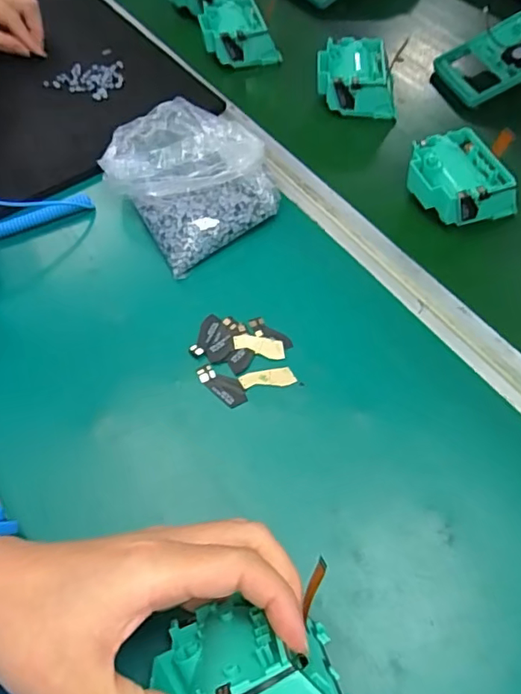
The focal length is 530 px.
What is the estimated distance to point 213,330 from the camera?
382 millimetres

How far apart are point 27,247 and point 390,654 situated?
39.6 cm

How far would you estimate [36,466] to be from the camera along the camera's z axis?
335 millimetres

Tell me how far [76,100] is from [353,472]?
0.470 m

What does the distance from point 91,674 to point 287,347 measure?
235 mm

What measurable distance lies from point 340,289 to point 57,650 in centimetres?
29.9

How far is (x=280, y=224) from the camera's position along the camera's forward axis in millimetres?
443

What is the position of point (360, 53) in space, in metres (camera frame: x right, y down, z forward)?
(0.102, -0.297, 0.533)

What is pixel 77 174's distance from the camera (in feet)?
1.548

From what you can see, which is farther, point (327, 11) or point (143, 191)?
point (327, 11)

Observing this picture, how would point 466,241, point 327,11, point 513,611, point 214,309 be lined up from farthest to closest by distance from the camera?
point 327,11 → point 466,241 → point 214,309 → point 513,611

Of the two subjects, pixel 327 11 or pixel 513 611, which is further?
pixel 327 11

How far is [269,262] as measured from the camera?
1.386 ft

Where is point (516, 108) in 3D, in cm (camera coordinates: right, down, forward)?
(26.2, -24.5, 54.0)

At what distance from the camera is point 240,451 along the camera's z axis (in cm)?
33.9

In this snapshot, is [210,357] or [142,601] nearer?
[142,601]

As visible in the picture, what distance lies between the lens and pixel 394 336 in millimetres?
377

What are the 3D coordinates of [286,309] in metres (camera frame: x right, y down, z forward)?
(0.019, -0.028, 0.396)

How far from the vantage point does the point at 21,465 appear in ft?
1.100

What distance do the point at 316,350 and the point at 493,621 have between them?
0.629 feet

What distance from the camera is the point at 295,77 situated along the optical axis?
1.896 ft

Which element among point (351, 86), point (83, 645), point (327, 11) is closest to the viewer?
point (83, 645)

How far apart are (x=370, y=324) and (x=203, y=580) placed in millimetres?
228
